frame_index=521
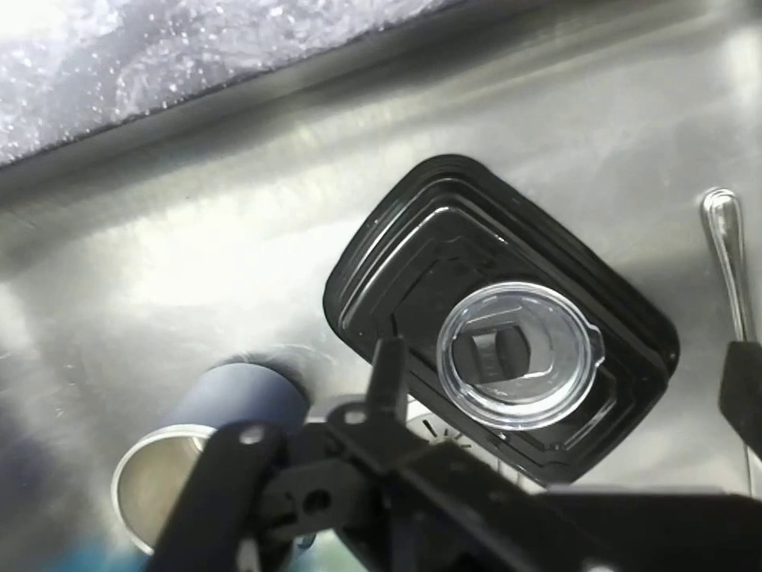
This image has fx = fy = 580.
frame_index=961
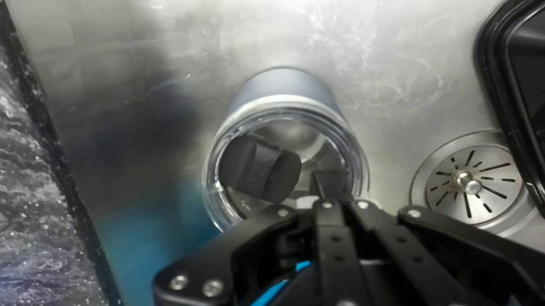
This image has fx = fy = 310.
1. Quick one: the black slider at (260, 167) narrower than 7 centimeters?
yes
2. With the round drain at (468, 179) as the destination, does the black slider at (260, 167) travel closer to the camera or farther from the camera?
farther
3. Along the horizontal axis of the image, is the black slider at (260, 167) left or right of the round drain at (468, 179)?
left
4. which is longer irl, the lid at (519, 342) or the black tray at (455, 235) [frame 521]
the black tray
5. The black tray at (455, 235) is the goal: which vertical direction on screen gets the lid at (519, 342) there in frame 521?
up
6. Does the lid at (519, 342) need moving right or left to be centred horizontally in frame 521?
left
